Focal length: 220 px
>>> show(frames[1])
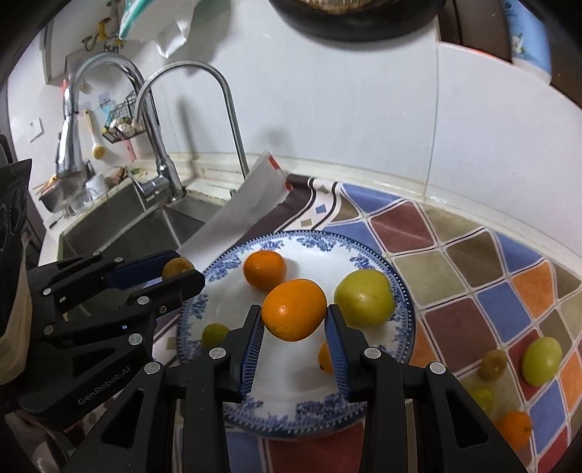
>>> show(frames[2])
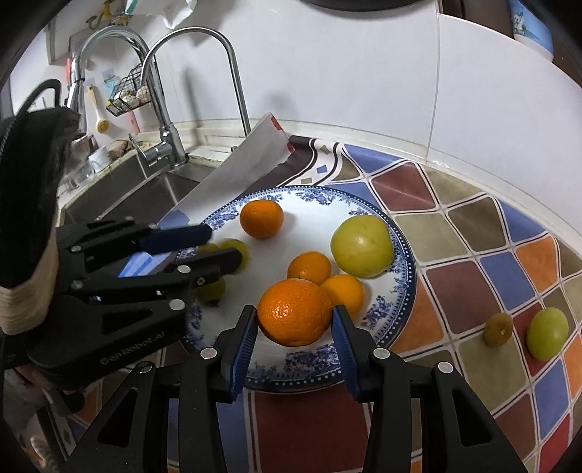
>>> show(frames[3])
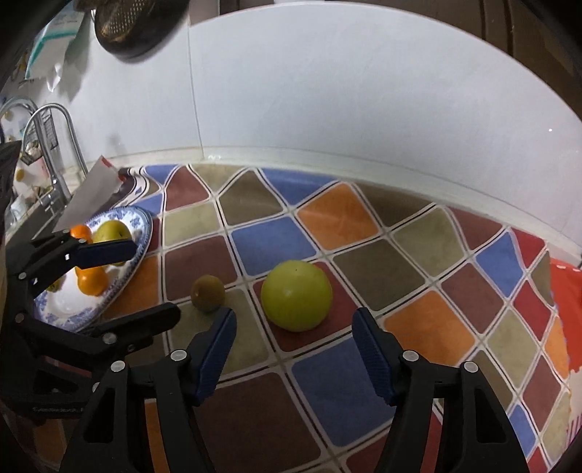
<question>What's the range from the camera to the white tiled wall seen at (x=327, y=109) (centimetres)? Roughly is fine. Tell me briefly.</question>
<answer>Roughly 21 centimetres.</answer>
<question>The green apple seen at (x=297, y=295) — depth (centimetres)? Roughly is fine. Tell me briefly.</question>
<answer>Looks like 14 centimetres.</answer>
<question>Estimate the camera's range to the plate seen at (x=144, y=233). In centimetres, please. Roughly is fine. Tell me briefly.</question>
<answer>Somewhere near 22 centimetres.</answer>
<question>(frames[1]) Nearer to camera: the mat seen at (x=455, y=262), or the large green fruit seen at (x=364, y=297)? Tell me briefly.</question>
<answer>The large green fruit is closer.</answer>
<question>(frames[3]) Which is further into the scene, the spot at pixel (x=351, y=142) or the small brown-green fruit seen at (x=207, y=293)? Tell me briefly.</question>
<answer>Looks like the spot at pixel (x=351, y=142).</answer>
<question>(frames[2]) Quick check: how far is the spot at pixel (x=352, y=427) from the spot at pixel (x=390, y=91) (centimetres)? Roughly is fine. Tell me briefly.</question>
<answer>My estimate is 33 centimetres.</answer>
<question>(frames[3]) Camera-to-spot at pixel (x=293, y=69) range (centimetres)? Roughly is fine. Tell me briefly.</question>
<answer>Maybe 18 centimetres.</answer>
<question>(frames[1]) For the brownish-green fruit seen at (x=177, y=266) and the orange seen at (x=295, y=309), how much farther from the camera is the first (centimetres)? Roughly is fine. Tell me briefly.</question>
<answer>The brownish-green fruit seen at (x=177, y=266) sits 4 centimetres further back.</answer>
